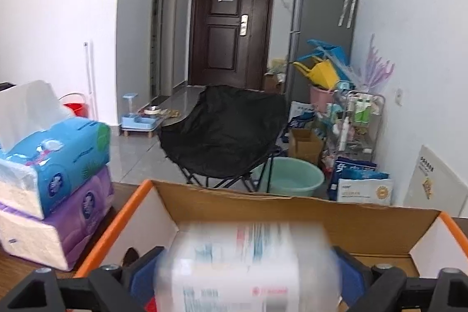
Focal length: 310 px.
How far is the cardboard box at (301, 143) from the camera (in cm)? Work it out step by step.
Actual size ≈ 23.7 cm
Edge pixels: (289, 140), (322, 150)
Size in the image = √((322 − 289)² + (150 − 140)²) = 34 px
Distance = focal length × actual size / size in the image = 310 × 23.7 / 34 = 216.1 cm
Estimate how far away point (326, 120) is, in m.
2.145
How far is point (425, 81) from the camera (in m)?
1.232
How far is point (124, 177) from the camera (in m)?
1.962
